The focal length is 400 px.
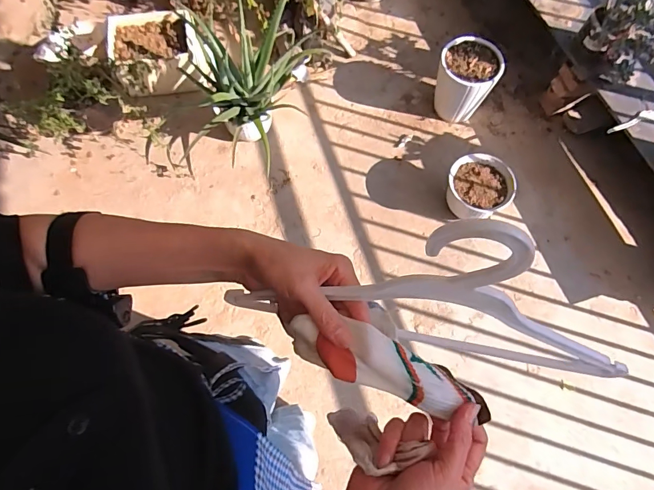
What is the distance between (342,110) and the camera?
1844 millimetres

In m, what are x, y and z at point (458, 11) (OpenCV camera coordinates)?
(0.647, -1.144, 1.969)

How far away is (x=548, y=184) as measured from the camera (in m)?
1.644

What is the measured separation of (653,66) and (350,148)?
1.137 metres

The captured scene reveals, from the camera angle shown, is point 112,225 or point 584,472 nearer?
point 112,225

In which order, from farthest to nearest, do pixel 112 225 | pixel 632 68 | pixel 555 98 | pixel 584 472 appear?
pixel 555 98 → pixel 632 68 → pixel 584 472 → pixel 112 225

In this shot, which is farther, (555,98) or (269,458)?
(555,98)

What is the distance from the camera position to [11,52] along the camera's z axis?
2.080 metres

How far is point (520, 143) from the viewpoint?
1.721 meters

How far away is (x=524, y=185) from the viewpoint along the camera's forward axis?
161.9 centimetres

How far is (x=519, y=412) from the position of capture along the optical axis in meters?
1.335

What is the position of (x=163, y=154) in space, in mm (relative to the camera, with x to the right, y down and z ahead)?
(-679, -379, 1700)

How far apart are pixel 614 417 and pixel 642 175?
0.907 m

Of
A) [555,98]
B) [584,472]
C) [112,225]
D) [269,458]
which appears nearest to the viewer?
[112,225]

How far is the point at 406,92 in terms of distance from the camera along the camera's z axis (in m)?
1.836

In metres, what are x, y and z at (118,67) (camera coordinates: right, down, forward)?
(-0.821, -0.699, 1.609)

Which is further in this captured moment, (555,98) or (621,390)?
(555,98)

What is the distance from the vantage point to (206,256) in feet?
1.221

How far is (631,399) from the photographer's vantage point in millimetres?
1351

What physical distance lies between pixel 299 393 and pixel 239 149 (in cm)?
101.8

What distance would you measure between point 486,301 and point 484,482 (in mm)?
1237

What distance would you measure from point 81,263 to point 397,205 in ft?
4.442

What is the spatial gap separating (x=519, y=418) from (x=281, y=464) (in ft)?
3.746
